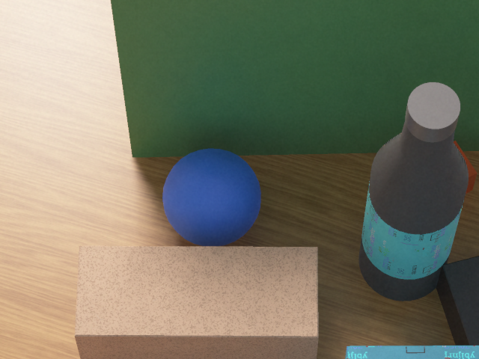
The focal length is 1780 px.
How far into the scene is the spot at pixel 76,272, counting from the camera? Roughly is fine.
approx. 122 centimetres
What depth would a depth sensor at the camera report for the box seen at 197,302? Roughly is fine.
approx. 114 centimetres
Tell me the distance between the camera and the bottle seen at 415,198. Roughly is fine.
approx. 107 centimetres
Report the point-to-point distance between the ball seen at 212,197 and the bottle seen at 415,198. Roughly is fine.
approx. 16 centimetres
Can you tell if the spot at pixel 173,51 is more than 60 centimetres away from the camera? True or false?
true
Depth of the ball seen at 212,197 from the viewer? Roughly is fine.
approx. 117 centimetres
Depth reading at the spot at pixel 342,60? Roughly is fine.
approx. 113 centimetres
